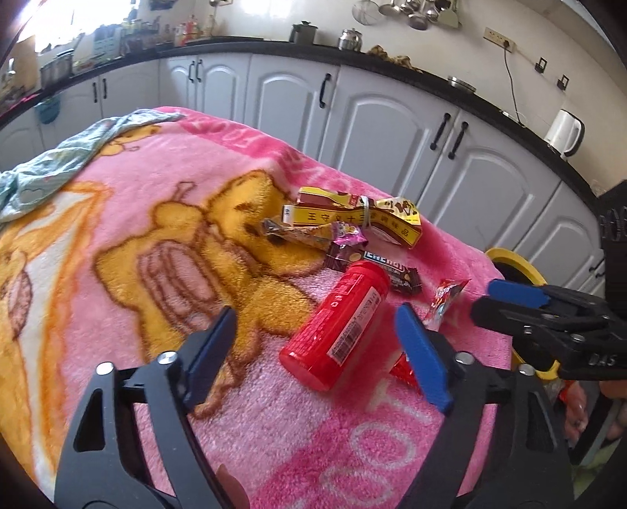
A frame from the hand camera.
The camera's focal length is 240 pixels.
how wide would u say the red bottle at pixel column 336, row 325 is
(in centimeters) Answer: About 3.1cm.
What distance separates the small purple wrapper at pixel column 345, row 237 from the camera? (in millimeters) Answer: It's about 196mm away.
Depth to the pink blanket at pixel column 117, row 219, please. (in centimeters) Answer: Looks like 17.9cm.
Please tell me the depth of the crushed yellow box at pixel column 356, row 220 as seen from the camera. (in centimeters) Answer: 21.6cm or so.
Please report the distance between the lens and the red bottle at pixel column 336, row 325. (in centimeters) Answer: Looks like 12.7cm.
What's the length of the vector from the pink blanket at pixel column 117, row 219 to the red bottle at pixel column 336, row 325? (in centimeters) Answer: I'd say 22.3cm.
